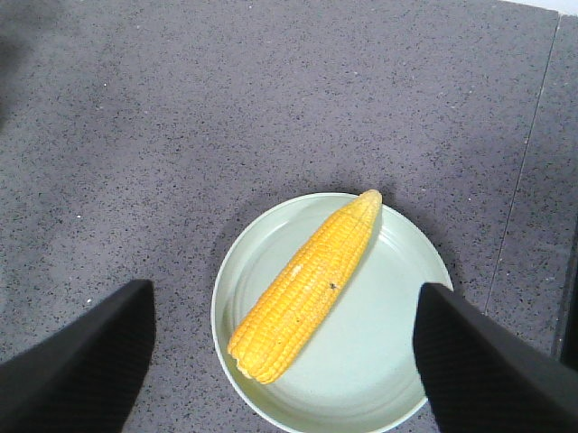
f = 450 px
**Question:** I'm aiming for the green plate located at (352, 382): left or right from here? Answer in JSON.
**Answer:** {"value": "right"}

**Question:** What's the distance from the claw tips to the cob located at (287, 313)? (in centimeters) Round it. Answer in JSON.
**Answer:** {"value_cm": 22}

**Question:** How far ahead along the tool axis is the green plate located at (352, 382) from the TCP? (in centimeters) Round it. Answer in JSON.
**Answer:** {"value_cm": 18}

